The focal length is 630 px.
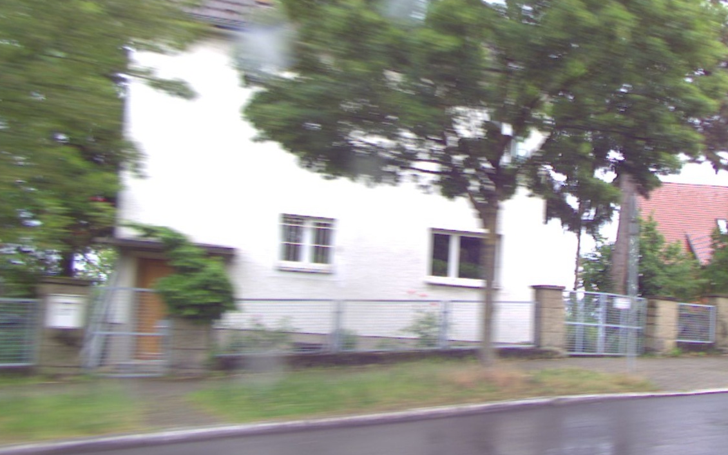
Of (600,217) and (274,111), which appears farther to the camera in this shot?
(600,217)

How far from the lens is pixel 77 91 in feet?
25.6

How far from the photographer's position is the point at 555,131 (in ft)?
32.4

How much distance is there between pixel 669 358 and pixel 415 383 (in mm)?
7418

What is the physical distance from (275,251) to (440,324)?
422 cm

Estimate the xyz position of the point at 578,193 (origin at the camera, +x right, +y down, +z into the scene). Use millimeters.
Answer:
(3931, -622, 11278)

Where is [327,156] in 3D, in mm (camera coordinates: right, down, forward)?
(-461, -899, 8756)

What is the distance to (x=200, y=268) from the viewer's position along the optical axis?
10.8 meters

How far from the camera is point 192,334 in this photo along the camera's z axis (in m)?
10.8

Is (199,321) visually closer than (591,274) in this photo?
Yes

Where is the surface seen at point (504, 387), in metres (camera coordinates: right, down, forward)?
(1.90, 2.07, 8.28)

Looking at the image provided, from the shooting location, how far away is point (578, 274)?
1012 inches

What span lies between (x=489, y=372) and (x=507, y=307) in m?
6.57

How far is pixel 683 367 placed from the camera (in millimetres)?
11348

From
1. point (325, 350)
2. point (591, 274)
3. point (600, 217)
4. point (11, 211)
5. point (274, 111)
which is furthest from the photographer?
point (591, 274)

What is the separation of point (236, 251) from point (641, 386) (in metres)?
9.06

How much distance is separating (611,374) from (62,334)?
27.4ft

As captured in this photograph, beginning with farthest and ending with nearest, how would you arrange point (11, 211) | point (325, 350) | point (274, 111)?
point (11, 211) → point (325, 350) → point (274, 111)

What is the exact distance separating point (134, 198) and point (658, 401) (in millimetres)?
11159

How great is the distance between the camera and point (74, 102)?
22.7ft

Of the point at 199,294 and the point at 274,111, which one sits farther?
the point at 199,294

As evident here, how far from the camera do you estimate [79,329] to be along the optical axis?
10224 mm

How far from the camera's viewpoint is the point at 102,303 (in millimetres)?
14451
